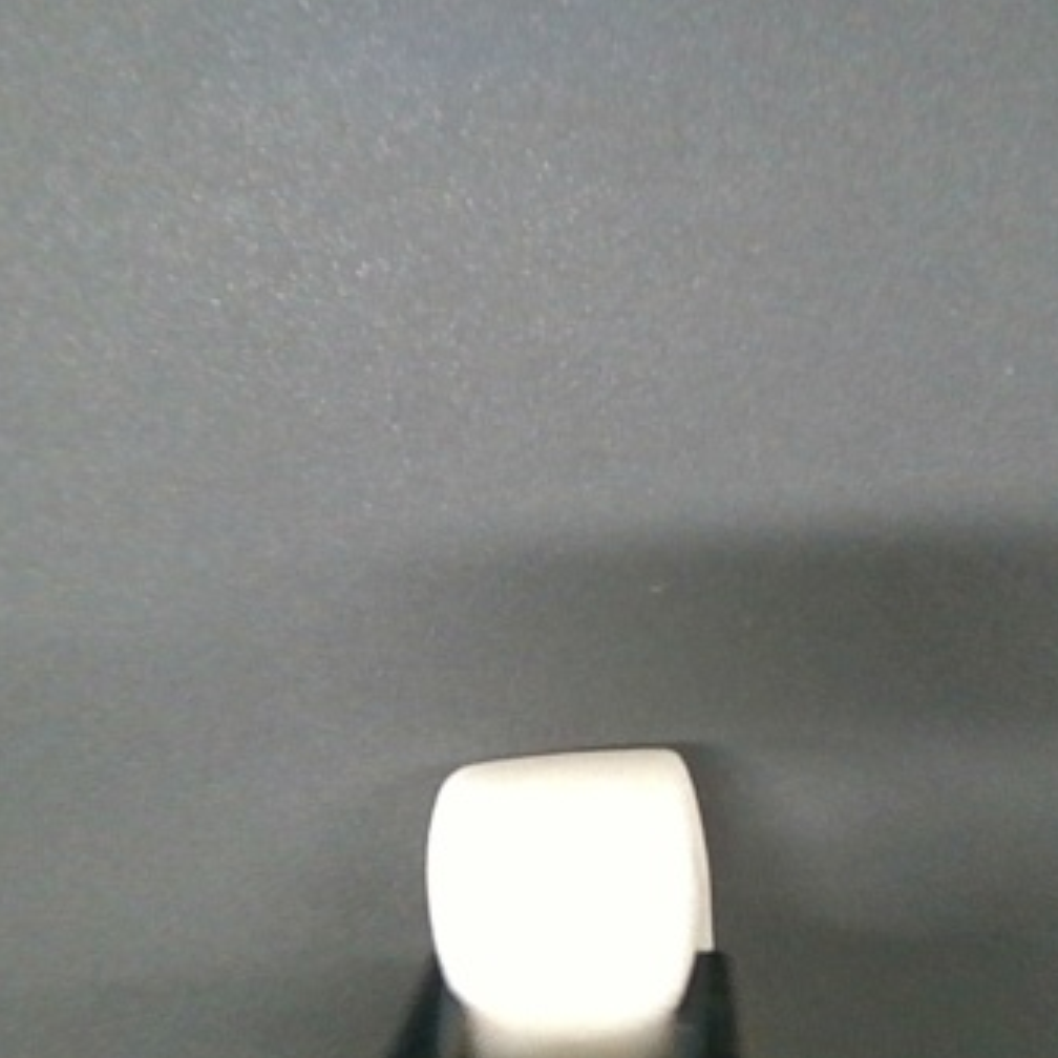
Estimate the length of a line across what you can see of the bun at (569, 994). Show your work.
Real size ≈ 2.6 cm
Endpoints: (459, 1005), (687, 983)
Size in the image = √((687 - 459)² + (1005 - 983)²) = 229 px
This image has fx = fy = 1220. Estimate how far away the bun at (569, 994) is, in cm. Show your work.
Depth = focal length × real size / size in the image = 1220 × 2.6 / 229 = 13.9 cm
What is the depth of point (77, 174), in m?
0.16
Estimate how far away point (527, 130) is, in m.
0.16
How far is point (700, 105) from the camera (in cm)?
15.7
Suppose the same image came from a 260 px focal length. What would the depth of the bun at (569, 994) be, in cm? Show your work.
Depth = focal length × real size / size in the image = 260 × 2.6 / 229 = 3.0 cm
